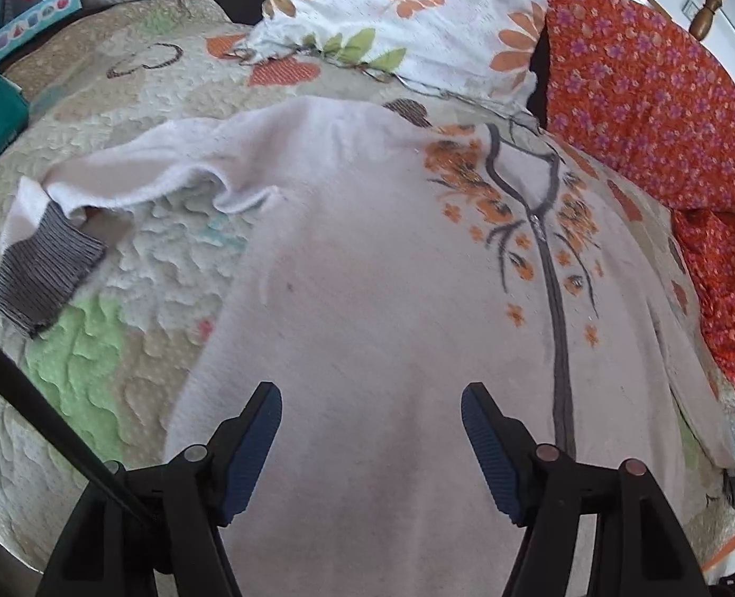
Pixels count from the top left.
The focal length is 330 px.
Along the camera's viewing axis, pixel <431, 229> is 240 mm out.
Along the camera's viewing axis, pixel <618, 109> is 382 mm out.
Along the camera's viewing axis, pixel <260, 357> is 158 mm out.
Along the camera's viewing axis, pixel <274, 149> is 244 mm out.
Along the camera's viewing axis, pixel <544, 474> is 63 mm out.
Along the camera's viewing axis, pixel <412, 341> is 186 mm out.
